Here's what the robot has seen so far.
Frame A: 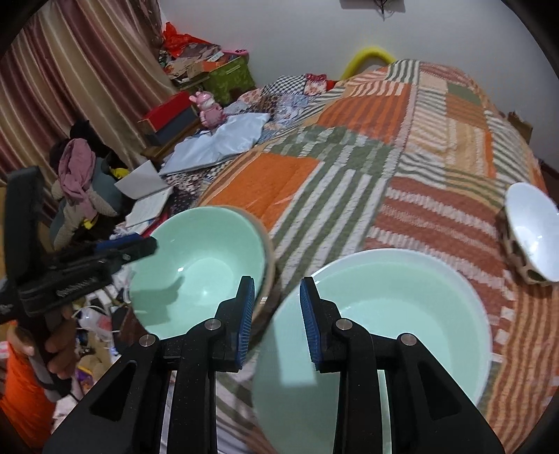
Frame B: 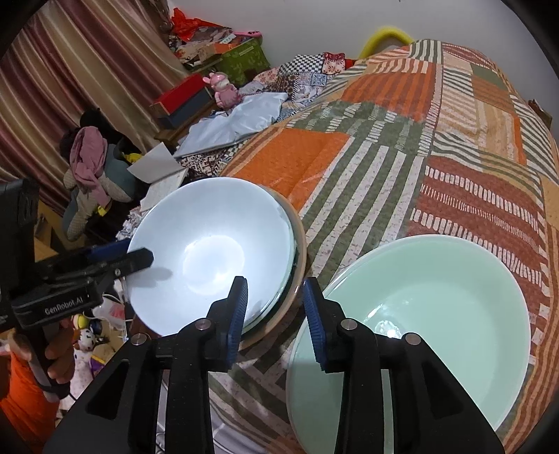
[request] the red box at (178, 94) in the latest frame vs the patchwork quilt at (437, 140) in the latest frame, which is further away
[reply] red box
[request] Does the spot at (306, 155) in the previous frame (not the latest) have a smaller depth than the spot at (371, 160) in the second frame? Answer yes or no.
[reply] No.
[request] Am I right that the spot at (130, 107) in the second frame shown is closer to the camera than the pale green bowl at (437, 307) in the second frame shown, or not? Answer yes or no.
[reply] No.
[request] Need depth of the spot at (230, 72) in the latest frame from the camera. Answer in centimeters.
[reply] 115.6
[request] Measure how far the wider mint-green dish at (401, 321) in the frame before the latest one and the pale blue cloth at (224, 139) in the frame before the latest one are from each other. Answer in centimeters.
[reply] 75.2
